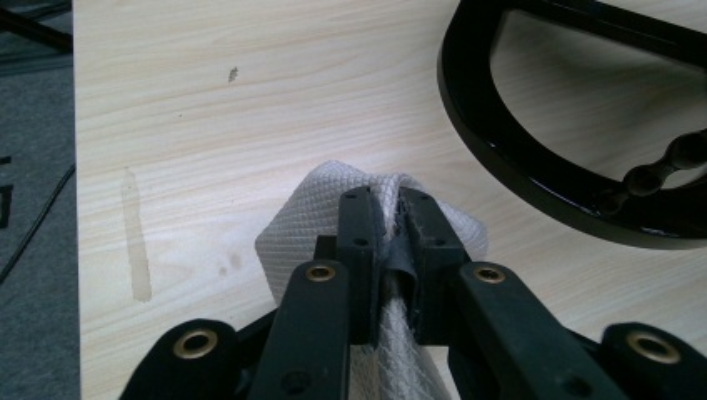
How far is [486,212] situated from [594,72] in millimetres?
179

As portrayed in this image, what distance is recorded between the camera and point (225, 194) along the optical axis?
0.230m

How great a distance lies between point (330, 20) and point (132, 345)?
280 millimetres

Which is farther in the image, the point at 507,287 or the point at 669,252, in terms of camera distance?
the point at 669,252

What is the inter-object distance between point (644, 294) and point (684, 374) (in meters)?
0.214

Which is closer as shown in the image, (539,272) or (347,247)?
(347,247)

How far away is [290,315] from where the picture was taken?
0.061m

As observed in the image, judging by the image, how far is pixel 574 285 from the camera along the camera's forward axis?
21.8 centimetres

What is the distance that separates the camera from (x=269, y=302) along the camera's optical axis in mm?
202

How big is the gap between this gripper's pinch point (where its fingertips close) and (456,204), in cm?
13.8

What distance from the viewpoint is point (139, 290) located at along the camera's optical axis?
20.1 cm

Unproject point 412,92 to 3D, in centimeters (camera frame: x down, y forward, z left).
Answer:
(-8.4, 28.0, -4.6)

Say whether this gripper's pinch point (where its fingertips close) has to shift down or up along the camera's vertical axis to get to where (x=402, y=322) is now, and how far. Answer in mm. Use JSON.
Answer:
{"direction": "down", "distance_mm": 20}

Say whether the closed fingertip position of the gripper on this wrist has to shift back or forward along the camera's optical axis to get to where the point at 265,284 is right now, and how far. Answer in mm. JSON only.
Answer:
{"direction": "forward", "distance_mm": 93}

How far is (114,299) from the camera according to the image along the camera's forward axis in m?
0.198

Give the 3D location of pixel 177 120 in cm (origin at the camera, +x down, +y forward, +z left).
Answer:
(-5.6, 25.4, 12.4)

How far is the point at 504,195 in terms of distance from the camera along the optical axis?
0.243 meters

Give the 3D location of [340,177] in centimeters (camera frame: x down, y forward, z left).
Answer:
(-0.8, 13.2, 0.4)

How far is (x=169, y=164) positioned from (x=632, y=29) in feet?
1.299

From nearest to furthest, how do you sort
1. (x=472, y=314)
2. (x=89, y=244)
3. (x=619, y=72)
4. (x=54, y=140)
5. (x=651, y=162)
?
(x=472, y=314) < (x=89, y=244) < (x=651, y=162) < (x=619, y=72) < (x=54, y=140)

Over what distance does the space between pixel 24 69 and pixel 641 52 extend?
144.3 centimetres

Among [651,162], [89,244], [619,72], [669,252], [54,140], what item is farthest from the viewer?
[54,140]

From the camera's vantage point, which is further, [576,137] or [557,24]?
[557,24]

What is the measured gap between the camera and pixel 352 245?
7.9 cm

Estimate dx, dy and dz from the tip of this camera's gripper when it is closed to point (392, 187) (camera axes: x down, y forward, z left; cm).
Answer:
(-1.2, 0.1, -0.3)

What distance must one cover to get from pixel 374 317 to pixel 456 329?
18 millimetres

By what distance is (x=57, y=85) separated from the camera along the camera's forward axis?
1037 mm
